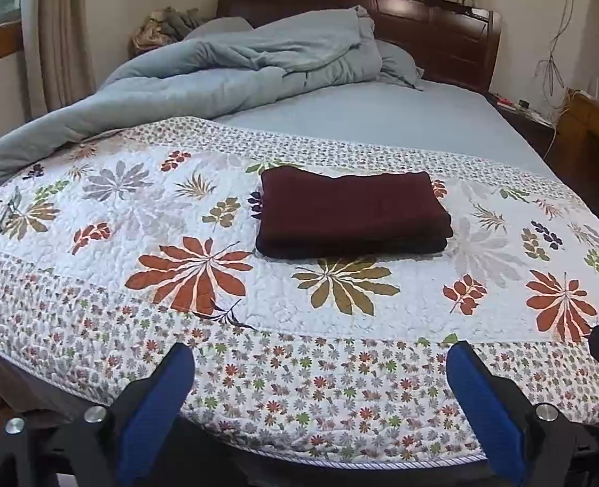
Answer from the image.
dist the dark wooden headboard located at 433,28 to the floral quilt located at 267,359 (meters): 2.0
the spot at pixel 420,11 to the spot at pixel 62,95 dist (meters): 1.9
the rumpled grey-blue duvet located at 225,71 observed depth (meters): 1.0
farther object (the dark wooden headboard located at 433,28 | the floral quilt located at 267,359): dark wooden headboard
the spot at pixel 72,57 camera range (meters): 1.0
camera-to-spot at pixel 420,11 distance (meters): 1.5
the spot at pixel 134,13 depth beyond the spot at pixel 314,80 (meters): 0.3
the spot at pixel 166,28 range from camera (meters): 1.5
